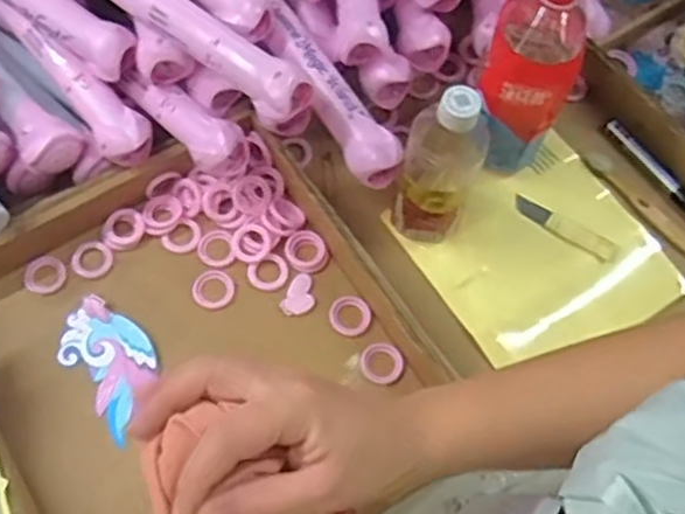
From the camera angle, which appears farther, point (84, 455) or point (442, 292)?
point (442, 292)

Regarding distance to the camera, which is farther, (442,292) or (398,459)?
(442,292)

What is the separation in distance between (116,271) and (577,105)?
19.80 inches

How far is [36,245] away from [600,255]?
531 millimetres

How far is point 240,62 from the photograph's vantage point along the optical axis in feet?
2.014

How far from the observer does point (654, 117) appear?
763mm

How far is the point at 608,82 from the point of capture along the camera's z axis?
781 mm

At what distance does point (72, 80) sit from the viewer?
673mm

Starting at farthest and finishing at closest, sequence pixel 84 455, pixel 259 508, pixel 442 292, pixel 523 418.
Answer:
pixel 442 292 → pixel 84 455 → pixel 523 418 → pixel 259 508

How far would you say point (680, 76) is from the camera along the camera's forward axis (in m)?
0.821

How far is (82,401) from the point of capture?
660mm

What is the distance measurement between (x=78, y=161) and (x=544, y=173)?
17.89 inches

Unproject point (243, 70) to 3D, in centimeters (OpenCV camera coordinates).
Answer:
(-8.1, -15.1, 61.5)

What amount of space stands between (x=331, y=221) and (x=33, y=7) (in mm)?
323

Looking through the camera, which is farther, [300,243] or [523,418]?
[300,243]

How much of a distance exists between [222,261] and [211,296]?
0.036 meters

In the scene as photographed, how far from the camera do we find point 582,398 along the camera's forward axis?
1.285 feet

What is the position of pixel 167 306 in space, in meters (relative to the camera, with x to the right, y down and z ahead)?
(-0.160, 0.045, 0.688)

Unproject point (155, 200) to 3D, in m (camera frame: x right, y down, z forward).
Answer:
(-0.179, -0.054, 0.722)

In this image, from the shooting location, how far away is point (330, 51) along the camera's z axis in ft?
2.305

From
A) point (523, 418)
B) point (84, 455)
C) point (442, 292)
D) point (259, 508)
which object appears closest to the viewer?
point (259, 508)

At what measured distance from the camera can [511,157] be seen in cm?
74.1

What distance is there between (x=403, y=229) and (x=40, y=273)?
34.3cm
